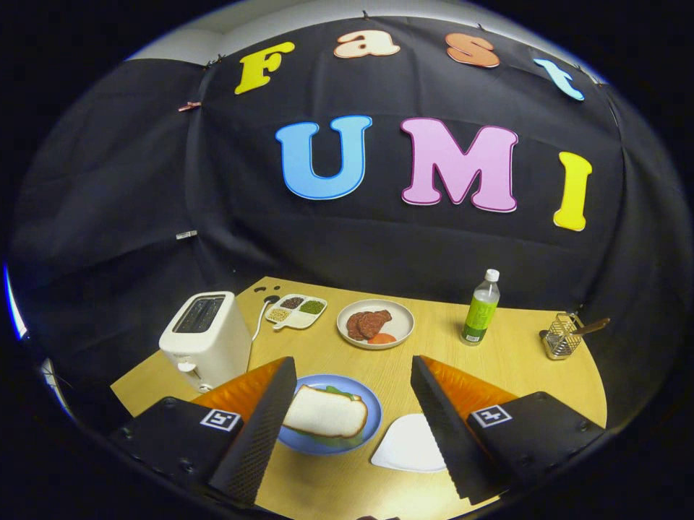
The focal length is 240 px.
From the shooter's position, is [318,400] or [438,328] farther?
[438,328]

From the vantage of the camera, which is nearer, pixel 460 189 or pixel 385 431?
pixel 385 431

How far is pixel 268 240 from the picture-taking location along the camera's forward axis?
885 mm

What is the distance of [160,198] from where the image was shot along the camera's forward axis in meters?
0.760

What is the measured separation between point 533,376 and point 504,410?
0.487 metres

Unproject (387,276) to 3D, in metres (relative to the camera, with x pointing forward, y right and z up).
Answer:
(0.768, 0.134, -0.064)

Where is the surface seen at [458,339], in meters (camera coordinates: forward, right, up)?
(0.514, 0.278, -0.225)

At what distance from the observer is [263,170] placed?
2.505ft

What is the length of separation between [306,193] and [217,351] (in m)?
0.595

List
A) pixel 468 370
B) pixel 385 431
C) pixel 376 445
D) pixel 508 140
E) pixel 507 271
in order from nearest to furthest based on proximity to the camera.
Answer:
pixel 376 445
pixel 385 431
pixel 468 370
pixel 508 140
pixel 507 271

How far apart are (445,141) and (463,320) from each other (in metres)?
0.573

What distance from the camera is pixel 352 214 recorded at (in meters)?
0.720

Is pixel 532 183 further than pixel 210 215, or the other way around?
pixel 210 215

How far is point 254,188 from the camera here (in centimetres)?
80.8

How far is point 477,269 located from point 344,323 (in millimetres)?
439

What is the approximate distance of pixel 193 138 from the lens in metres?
0.771

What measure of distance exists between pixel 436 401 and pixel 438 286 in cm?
67.7

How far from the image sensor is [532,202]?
19.97 inches

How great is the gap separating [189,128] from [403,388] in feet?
4.439

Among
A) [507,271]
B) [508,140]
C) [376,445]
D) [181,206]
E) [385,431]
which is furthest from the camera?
[181,206]

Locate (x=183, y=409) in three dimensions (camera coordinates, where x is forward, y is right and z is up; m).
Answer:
(0.061, -0.070, -0.071)

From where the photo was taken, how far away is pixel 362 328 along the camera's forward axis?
55.1 centimetres

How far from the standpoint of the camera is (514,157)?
47.6 centimetres
